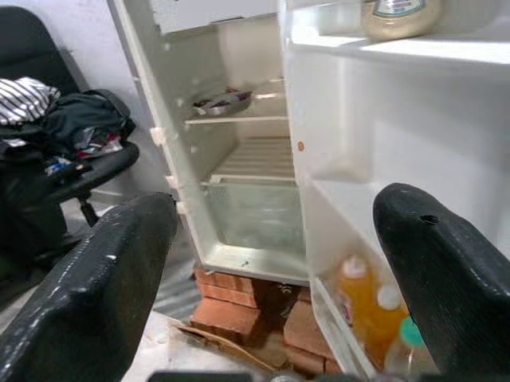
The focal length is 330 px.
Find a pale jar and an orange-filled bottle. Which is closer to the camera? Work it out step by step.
Pale jar: pixel (398, 17), depth ≈ 23.4 cm
Orange-filled bottle: pixel (362, 306), depth ≈ 51.1 cm
Compare the depths: 23.4 < 51.1
Closer: pale jar
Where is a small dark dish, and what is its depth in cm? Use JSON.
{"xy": [224, 101], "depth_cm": 79.5}
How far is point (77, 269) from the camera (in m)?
0.060
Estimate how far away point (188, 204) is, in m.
0.850
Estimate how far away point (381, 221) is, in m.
0.095
